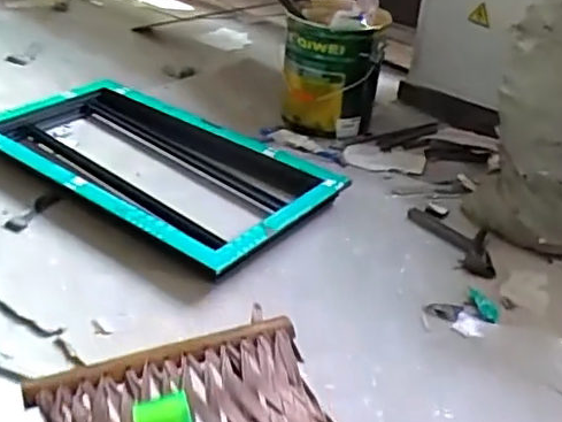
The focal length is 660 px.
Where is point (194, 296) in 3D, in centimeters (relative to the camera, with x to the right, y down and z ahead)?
(-16.9, 16.7, 128.8)

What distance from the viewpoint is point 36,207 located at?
1.441 meters

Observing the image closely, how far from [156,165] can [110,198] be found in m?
0.272

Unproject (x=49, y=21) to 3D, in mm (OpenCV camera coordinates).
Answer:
(-923, -758, 2585)

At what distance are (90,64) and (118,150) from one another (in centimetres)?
61.6

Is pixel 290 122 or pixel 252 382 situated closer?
pixel 252 382

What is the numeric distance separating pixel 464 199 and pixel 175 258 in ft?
2.444

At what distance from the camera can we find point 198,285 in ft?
4.261

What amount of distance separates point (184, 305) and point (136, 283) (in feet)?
0.391

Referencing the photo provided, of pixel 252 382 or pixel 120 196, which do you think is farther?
pixel 120 196

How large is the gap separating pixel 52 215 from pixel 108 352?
1.432ft

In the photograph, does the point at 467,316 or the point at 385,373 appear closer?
the point at 385,373

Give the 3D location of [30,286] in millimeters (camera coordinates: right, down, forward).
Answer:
(-473, 143, 1230)

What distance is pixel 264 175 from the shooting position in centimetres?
165.2

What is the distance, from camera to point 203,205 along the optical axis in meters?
1.589

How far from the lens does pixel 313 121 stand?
6.411 ft

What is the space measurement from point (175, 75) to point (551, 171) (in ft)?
4.384

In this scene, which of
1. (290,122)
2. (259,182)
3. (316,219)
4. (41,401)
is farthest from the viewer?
(290,122)

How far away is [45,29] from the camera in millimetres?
2514

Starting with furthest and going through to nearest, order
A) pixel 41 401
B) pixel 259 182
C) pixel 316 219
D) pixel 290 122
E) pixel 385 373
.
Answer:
1. pixel 290 122
2. pixel 259 182
3. pixel 316 219
4. pixel 385 373
5. pixel 41 401

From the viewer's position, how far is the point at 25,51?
2248mm

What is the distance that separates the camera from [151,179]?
5.335ft

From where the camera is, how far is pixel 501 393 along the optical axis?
114.1cm
